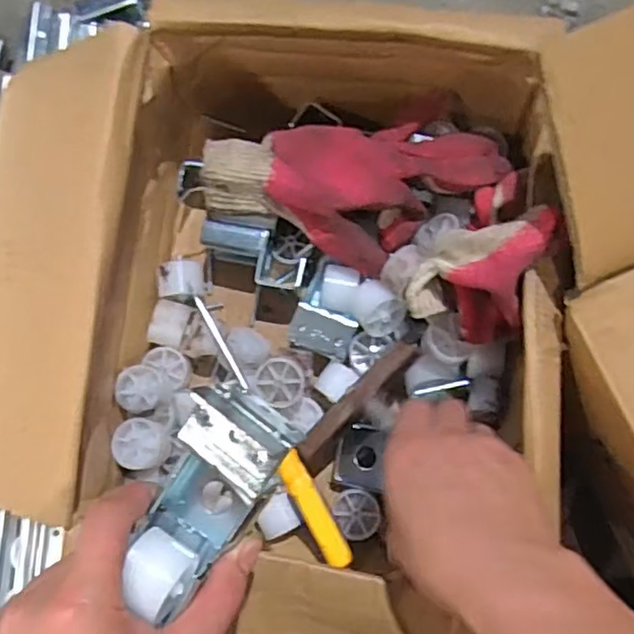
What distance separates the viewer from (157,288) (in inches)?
19.11

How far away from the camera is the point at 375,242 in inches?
17.90

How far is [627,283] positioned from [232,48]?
30.6cm

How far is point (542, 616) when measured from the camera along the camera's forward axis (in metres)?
0.265

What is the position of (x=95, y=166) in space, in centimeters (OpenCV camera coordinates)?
(-13.4, -9.1, 38.7)

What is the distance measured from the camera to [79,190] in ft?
1.266

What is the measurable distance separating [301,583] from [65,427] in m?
0.163

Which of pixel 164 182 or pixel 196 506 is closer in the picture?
pixel 196 506

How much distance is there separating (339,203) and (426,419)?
160mm

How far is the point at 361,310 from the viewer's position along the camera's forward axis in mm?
463

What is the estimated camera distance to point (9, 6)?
581 millimetres

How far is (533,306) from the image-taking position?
379mm

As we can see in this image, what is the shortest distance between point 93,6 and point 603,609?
544 millimetres

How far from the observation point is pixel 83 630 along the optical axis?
24.4 centimetres

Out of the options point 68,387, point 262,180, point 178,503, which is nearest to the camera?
point 178,503

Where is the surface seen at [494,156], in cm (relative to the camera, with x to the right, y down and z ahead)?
(12.6, -11.4, 45.4)

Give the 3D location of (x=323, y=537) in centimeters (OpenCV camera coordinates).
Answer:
(0.4, 14.7, 42.6)

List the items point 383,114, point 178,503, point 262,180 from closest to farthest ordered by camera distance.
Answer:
1. point 178,503
2. point 262,180
3. point 383,114

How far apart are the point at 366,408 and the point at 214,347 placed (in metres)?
0.123

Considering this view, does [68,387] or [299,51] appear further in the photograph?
[299,51]

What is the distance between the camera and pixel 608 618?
10.33 inches

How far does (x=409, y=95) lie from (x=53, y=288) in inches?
11.32

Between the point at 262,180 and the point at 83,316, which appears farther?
the point at 262,180
